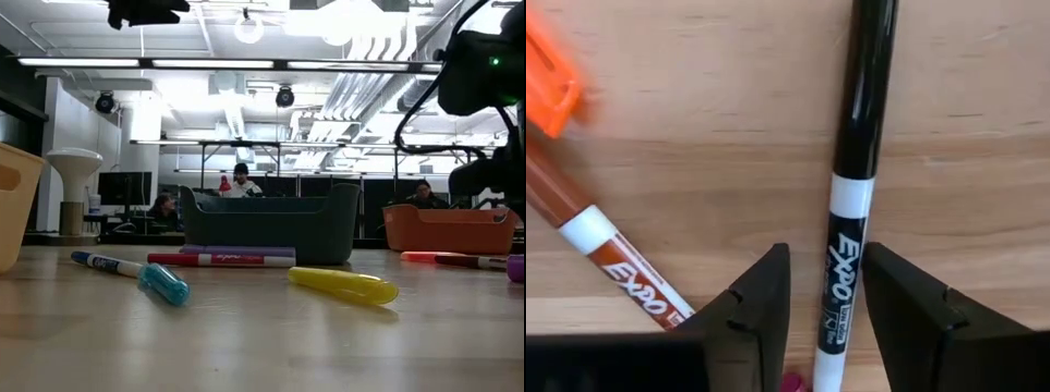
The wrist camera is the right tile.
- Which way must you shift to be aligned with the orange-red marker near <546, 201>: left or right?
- left
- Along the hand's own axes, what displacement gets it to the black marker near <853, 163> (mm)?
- 4 millimetres right / 32 millimetres up / 10 millimetres back
